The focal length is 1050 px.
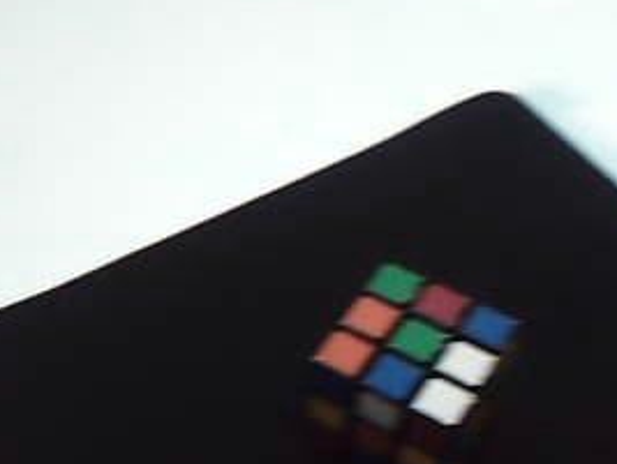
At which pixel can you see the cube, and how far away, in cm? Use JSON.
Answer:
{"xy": [412, 370], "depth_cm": 36.1}

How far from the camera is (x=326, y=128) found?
530 mm

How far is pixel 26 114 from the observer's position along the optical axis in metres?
0.523

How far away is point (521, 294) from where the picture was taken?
0.461 metres

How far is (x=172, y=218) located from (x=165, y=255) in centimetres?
2.4

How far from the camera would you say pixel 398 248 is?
475mm

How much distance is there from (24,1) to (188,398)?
0.270 m

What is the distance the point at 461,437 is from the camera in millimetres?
367

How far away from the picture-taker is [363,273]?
18.28 inches

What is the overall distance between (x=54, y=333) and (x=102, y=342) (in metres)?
0.020

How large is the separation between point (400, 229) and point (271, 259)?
6.3 cm

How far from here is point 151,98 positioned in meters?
0.536

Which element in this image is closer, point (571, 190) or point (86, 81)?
point (571, 190)

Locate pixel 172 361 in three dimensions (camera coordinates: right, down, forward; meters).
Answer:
(-0.056, 0.053, 0.426)

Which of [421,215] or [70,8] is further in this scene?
[70,8]

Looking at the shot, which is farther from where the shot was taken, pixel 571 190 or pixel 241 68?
pixel 241 68

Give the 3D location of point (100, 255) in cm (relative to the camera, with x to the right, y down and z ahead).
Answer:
(-9.2, 1.0, 46.6)

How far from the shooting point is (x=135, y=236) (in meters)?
0.474
